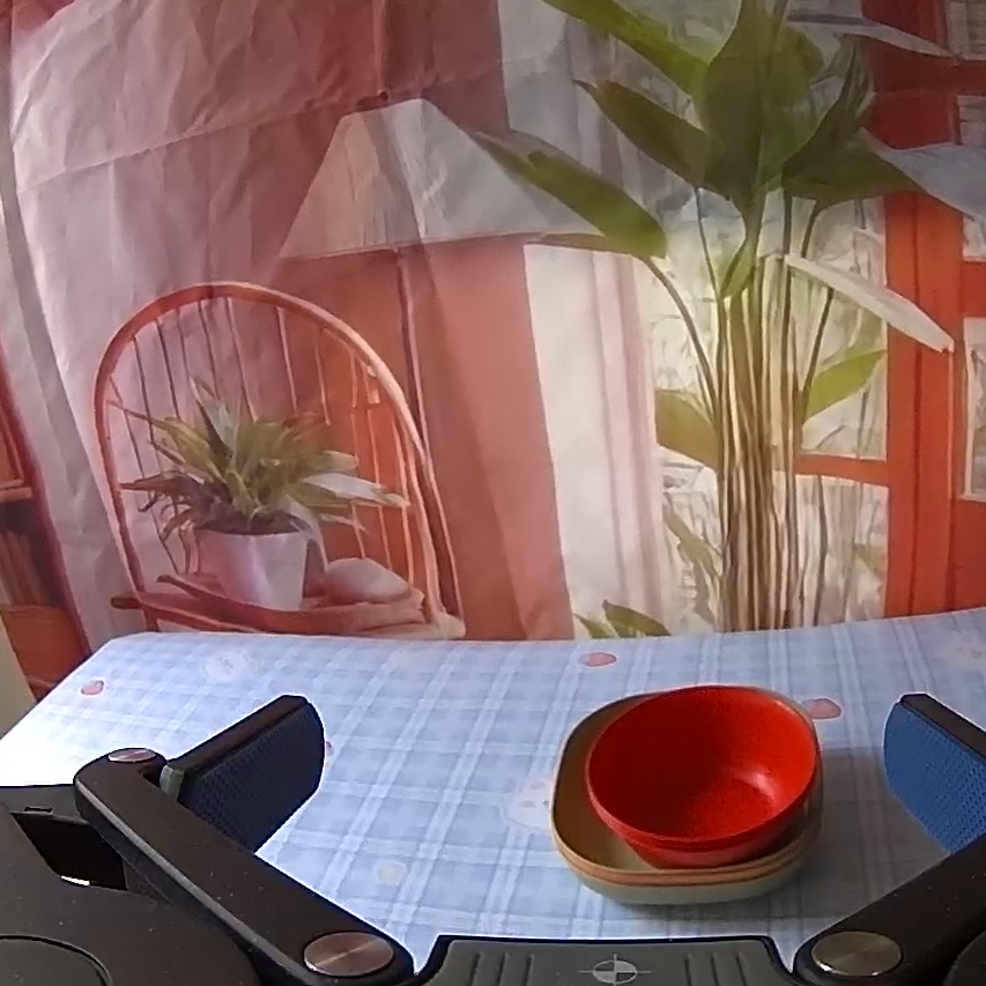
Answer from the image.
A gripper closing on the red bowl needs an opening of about 0.118 m.
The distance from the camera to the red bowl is 0.474 m.
